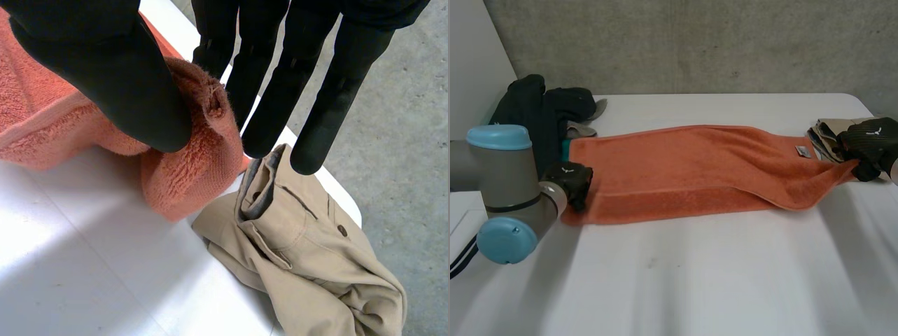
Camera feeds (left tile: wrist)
Question: How far away does the point at (115, 252) sit from the point where this was shot?
Answer: Approximately 21.6 cm.

Question: Can you tell how much farther the camera is from the point at (286, 190) than from the point at (48, 199)?
Answer: Approximately 4.9 cm.

Question: Which is further into the scene, the point at (419, 232) or the crumpled tan garment at pixel (301, 245)?
Answer: The point at (419, 232).

Question: Which one is less deep in the scene, the point at (44, 220) or the point at (313, 151)?
Answer: The point at (313, 151).

Question: How far do you reckon the crumpled tan garment at pixel (301, 245) is from the point at (284, 243)?
Answer: Approximately 1.5 cm.

Question: How far is the point at (284, 243) from me, looking through this camera?
Answer: Approximately 23.2 cm.

Question: Estimate the real-world distance between the point at (44, 220) and the point at (48, 199).
Answer: Approximately 1.8 cm.

Question: How far is it from the point at (286, 190) over to the point at (115, 252)?
Answer: Approximately 15.6 cm.

